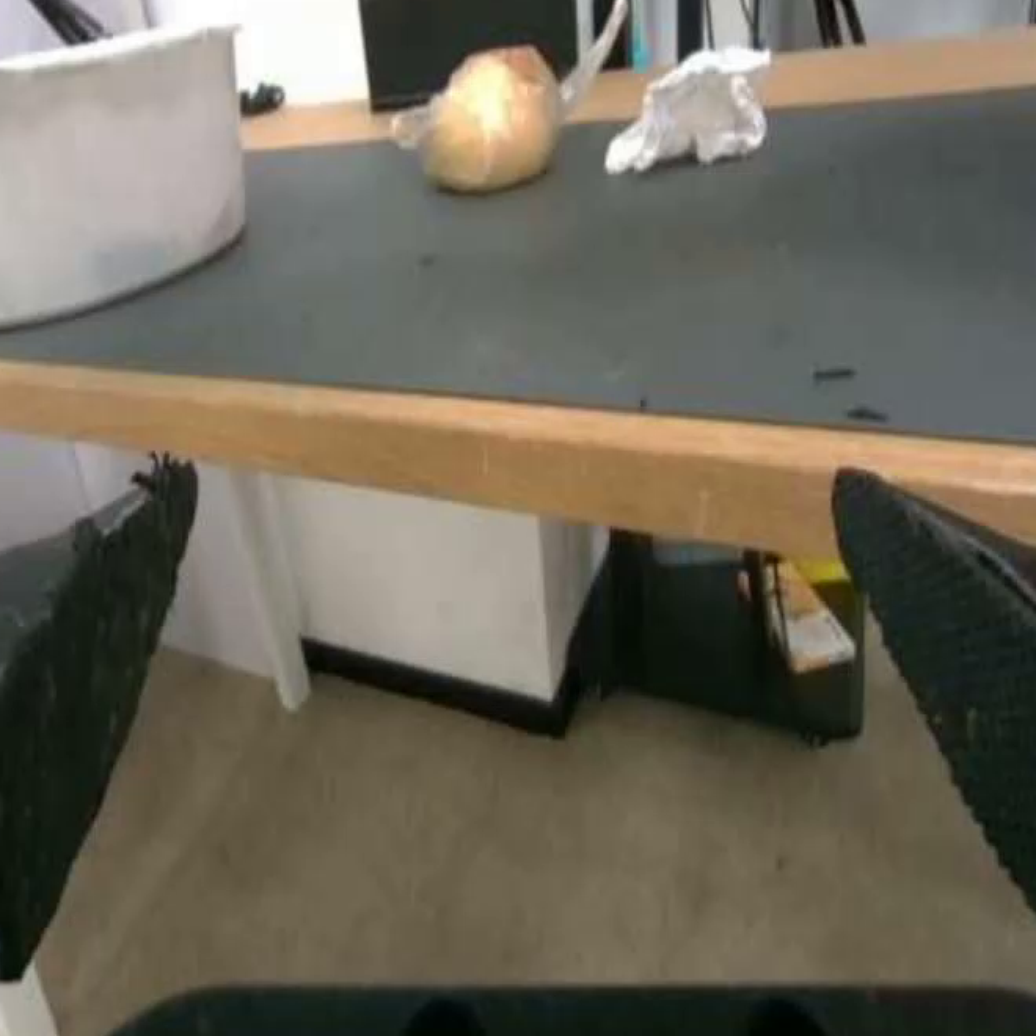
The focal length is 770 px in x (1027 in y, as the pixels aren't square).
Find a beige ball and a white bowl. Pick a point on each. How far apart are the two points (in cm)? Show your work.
Beige ball: at (496, 121), depth ≈ 46.0 cm
White bowl: at (30, 187), depth ≈ 37.0 cm
Offset across the image ≈ 23.9 cm
Depth offset = 46.0 - 37.0 = 9.0 cm
Distance = √(offset across the image² + depth offset²) = √(23.9² + 9.0²) = 25.5 cm
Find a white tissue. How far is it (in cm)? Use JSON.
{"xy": [700, 109], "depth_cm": 44.4}
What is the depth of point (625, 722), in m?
1.257
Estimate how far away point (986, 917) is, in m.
0.962
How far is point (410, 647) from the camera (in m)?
1.368
